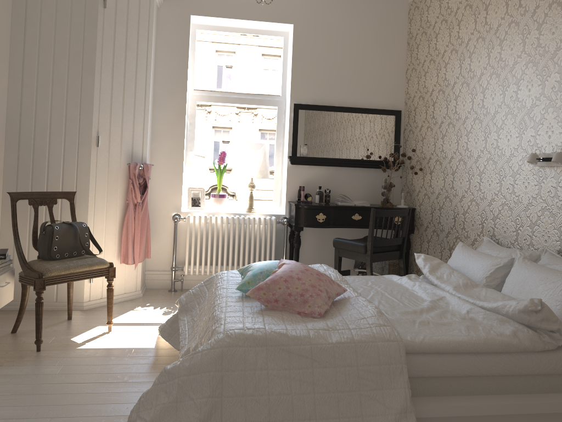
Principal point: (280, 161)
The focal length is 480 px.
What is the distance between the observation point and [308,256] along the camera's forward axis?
455 cm

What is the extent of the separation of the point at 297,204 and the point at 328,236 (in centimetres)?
61

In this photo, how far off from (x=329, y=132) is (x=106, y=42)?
82.6 inches

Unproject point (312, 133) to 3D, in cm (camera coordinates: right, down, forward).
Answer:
(29, -27, 455)

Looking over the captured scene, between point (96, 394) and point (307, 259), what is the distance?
2.50 meters

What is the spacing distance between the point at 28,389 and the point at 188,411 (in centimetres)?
121

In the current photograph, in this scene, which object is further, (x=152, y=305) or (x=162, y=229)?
(x=162, y=229)

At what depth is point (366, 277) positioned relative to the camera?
2.94m

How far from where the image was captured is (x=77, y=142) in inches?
143

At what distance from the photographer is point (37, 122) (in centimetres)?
359

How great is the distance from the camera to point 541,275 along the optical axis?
225 cm

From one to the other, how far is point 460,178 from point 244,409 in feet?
8.34

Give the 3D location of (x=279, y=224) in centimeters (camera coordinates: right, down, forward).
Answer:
(-1, 58, 451)

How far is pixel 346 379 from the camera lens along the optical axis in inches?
67.7

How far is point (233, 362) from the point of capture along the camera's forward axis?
67.4 inches

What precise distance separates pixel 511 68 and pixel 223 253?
2795mm

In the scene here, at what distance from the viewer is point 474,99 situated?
11.3ft

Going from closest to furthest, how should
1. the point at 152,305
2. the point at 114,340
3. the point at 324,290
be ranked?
the point at 324,290, the point at 114,340, the point at 152,305

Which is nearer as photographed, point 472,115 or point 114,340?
point 114,340

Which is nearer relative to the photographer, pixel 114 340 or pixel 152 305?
pixel 114 340

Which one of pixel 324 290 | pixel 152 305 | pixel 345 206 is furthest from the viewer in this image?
pixel 345 206

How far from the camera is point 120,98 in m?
3.83

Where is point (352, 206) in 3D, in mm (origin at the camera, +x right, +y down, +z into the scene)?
(619, 384, 4219)
